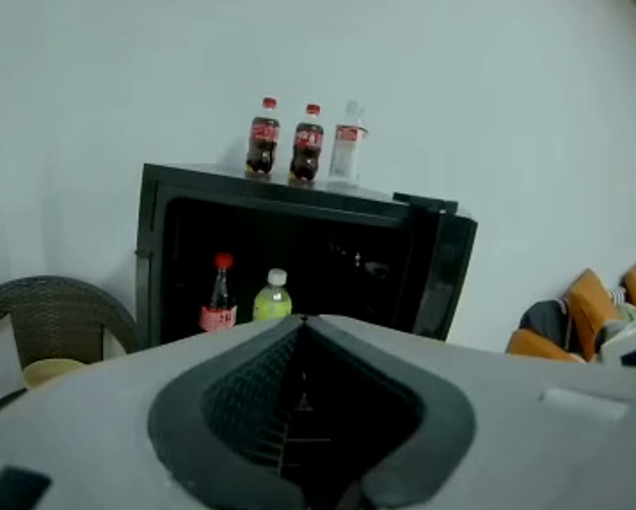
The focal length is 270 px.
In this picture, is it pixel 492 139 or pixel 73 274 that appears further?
pixel 492 139

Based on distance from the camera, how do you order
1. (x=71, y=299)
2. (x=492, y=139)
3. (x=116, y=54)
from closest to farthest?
(x=116, y=54)
(x=71, y=299)
(x=492, y=139)

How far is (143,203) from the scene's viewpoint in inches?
11.04

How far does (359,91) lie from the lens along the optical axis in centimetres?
63.0

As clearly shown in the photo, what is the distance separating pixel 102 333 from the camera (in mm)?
640

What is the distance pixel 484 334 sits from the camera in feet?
3.368

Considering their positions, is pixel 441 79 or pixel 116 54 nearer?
pixel 116 54

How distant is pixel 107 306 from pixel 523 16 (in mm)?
1715

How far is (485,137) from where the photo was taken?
29.39 inches

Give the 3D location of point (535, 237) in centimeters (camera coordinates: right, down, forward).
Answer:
(87.5, -2.8, 93.2)

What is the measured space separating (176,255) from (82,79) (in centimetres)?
64.4

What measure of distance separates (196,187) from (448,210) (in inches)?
11.74

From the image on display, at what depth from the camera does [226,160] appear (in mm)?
634

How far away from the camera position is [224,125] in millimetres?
600

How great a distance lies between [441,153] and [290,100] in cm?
47.8

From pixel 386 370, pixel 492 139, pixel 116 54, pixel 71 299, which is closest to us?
pixel 386 370

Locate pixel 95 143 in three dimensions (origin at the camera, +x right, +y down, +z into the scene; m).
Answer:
(-0.603, -0.269, 0.541)

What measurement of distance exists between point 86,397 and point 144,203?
288 mm

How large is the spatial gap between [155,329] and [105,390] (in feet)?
1.092

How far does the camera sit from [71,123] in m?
0.505

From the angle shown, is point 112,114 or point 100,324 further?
point 100,324

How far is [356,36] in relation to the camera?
574 mm

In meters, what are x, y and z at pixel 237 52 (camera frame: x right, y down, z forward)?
(-0.208, -0.510, 0.537)
